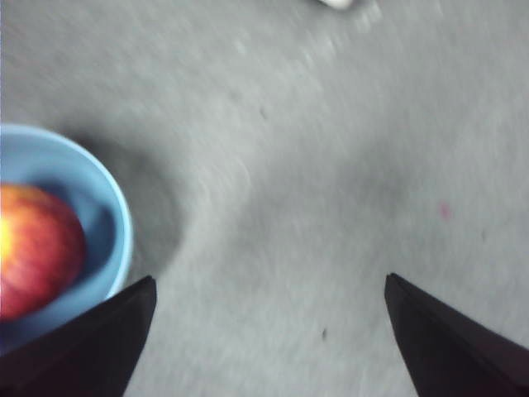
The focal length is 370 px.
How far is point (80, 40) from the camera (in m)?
0.259
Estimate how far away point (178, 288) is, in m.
0.245
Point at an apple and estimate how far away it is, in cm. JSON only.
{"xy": [37, 249], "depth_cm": 17.6}
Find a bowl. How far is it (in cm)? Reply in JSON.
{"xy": [92, 208], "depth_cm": 23.3}
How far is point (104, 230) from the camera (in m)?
0.231
